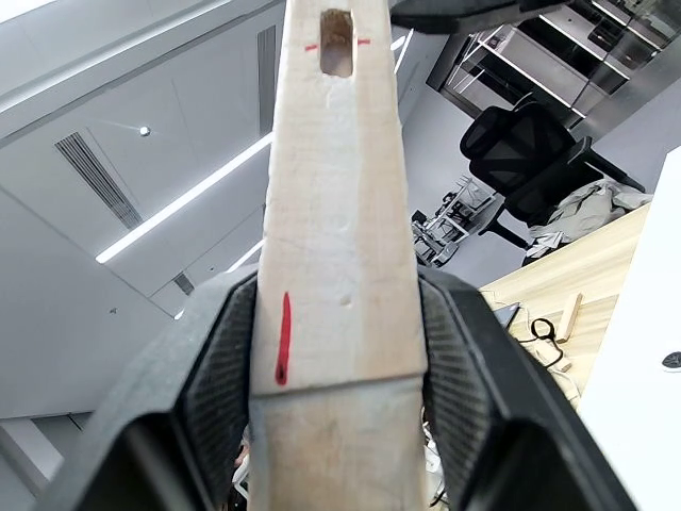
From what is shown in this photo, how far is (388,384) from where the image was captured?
0.070 m

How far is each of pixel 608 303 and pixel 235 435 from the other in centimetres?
77.1

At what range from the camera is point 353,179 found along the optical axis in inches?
3.36

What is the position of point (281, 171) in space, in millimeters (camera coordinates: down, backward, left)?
(-24, -86, 15)

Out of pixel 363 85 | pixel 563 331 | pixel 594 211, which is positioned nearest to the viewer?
pixel 363 85

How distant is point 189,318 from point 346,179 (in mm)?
51

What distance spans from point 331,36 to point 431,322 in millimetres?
97

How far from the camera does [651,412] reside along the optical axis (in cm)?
39.8

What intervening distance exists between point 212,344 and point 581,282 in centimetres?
90.2

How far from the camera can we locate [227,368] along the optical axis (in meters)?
0.065

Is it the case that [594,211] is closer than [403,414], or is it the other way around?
[403,414]

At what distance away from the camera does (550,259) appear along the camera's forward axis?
38.19 inches

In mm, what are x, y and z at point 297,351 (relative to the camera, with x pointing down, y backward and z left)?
(20, -71, 9)

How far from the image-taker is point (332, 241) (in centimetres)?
7.9

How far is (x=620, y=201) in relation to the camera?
1.316 m

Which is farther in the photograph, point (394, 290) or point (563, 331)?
point (563, 331)

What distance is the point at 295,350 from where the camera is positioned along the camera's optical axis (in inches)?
2.78

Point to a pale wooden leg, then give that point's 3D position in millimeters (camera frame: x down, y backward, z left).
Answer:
[335,192], at (-19, -84, 1)
